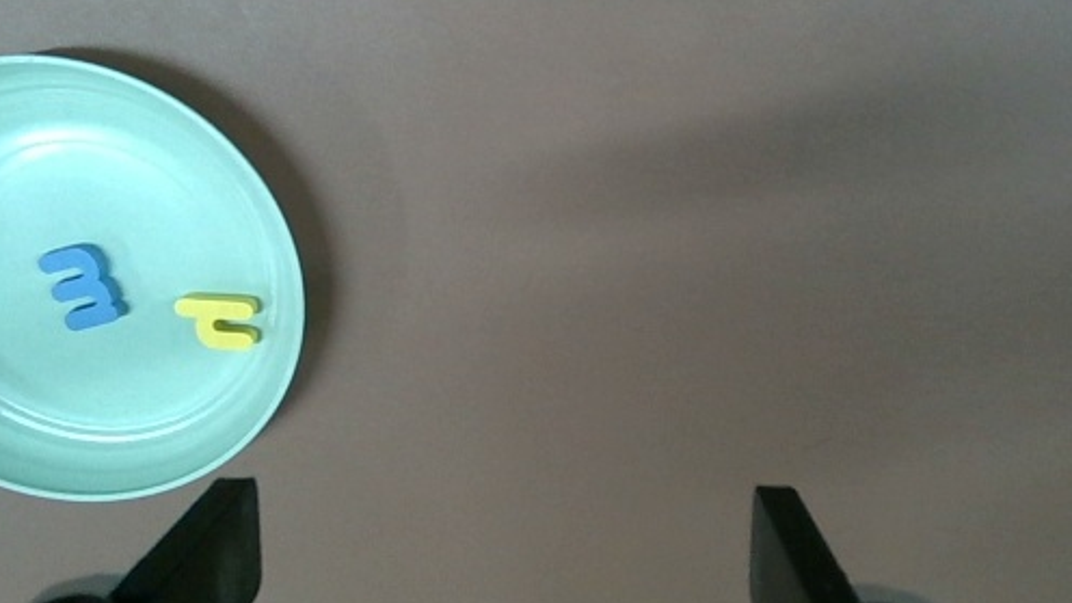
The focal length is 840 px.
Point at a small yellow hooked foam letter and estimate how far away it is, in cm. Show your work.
Position in the image: (210, 310)
Edges: (218, 295), (218, 349)
Size in pixels = 349 - 295 = 54 px
Actual size ≈ 2.5 cm
Distance from the camera = focal length · actual size / size in pixels = 840 · 2.5 / 54 = 38.9 cm
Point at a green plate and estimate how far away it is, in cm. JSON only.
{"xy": [50, 383], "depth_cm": 38.2}
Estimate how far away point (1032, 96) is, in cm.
37.5
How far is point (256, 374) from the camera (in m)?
0.378
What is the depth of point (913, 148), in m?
0.378
